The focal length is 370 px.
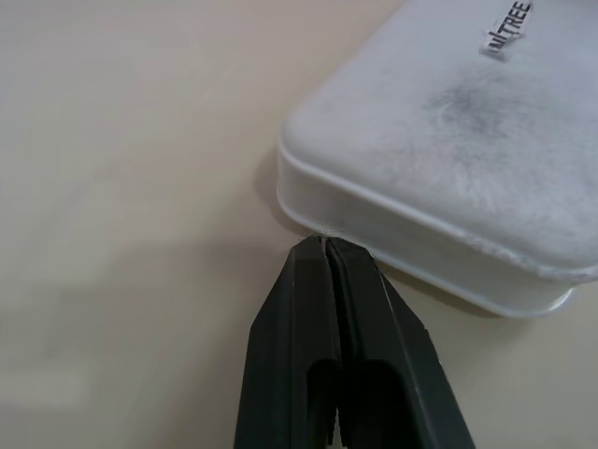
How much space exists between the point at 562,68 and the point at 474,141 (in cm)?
5.0

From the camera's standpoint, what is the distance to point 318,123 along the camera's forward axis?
9.1 centimetres

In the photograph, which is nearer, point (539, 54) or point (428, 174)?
point (428, 174)

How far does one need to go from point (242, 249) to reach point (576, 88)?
106mm

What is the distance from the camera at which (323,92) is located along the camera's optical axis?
0.101 m

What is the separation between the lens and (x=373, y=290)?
6.8 centimetres

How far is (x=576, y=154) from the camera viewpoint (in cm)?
8.7

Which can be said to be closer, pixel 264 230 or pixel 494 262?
pixel 494 262

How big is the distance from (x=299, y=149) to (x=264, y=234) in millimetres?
32

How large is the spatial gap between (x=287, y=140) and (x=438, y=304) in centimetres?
6.0

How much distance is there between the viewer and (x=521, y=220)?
0.075 metres

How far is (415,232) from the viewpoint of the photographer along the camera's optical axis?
0.082m

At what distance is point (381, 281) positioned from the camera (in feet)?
0.239

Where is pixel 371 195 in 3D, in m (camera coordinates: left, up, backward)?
(-0.016, 0.007, -0.082)

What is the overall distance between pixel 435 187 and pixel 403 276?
0.117ft

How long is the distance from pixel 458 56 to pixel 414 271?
0.066m

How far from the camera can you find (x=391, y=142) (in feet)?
0.282

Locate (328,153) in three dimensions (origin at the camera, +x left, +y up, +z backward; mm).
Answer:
(-7, 17, -85)

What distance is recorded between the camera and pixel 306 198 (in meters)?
0.096

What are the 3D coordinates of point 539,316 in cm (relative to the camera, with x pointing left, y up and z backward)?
(-6.0, -2.3, -9.1)
